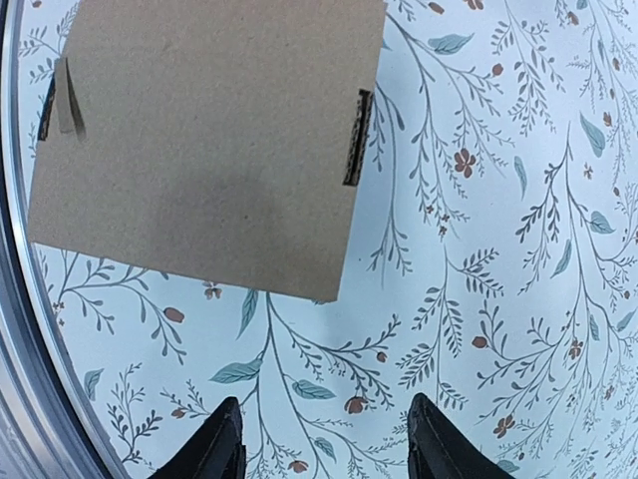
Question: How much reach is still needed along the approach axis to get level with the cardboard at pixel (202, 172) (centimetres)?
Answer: 3.1

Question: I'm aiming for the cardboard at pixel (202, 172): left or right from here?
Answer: left

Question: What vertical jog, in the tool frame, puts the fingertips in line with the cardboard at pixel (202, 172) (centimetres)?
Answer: 6.5 up

